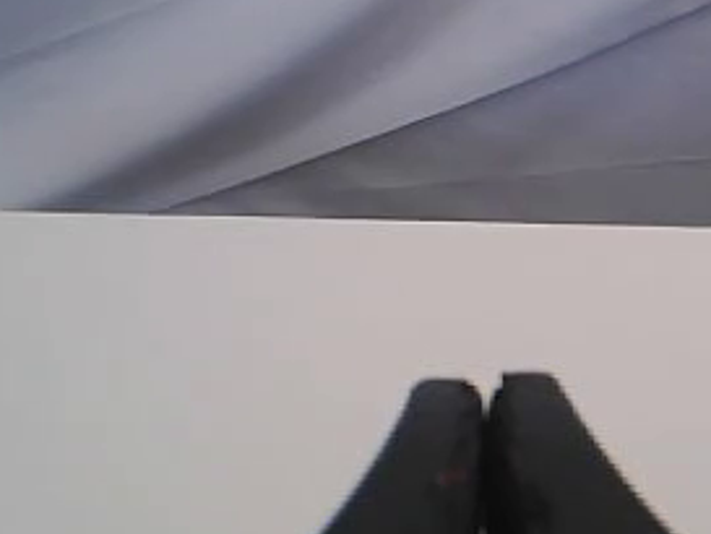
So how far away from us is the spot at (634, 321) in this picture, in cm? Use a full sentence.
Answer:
The range from the camera to the spot at (634, 321) is 55.6 centimetres.
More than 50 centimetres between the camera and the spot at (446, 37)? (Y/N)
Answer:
Y
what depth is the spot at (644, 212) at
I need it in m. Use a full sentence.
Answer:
Seen from the camera, the spot at (644, 212) lies at a depth of 1.119 metres.
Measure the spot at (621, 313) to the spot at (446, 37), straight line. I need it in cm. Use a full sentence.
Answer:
The distance from the spot at (621, 313) to the spot at (446, 37) is 53.4 centimetres.
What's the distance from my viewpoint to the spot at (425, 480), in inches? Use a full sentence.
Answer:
Seen from the camera, the spot at (425, 480) lies at a depth of 3.8 inches.
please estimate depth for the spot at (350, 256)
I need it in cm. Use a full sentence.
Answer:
The estimated depth of the spot at (350, 256) from the camera is 61.7 centimetres.
